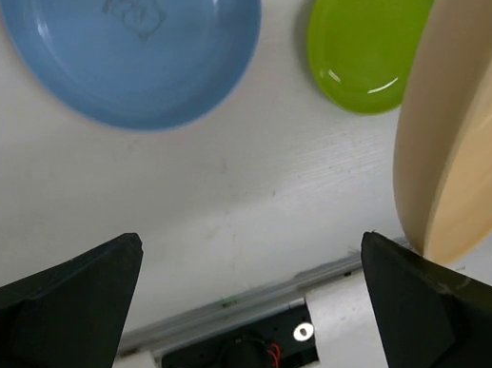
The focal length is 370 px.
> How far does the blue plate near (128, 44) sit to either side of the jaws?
11.0 centimetres to the left
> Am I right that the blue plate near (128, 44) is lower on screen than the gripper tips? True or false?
false
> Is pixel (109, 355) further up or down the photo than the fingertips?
down
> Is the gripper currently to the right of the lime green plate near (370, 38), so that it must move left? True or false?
false
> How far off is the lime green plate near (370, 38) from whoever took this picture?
37.6 centimetres
